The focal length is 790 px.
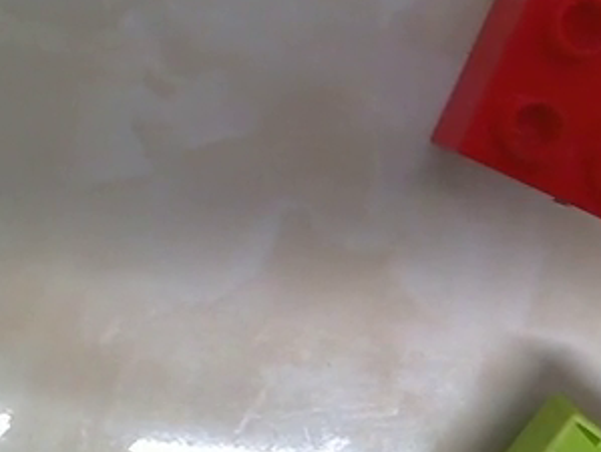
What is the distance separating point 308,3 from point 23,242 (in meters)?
0.061

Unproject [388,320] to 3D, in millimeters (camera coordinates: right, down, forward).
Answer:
(16, 17, 139)

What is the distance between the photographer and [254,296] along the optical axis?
0.449 feet

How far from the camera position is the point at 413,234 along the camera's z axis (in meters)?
0.136

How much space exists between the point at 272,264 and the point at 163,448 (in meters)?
0.038

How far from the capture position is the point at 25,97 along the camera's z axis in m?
0.128

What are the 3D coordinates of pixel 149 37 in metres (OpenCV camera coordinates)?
(-0.024, -0.030, 0.127)

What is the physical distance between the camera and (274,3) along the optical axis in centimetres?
12.8

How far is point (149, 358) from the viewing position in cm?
13.8

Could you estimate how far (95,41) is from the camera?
127 mm

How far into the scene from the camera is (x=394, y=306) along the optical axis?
0.139 metres

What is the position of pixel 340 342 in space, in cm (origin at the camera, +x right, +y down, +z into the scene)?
(0.7, 2.0, 13.9)

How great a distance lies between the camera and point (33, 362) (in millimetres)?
136

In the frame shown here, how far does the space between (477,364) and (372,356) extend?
1.9 cm

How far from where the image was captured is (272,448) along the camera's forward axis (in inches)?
5.60

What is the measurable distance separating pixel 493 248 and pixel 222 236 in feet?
0.155

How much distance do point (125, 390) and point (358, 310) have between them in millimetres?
43

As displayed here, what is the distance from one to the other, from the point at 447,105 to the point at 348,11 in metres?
0.023
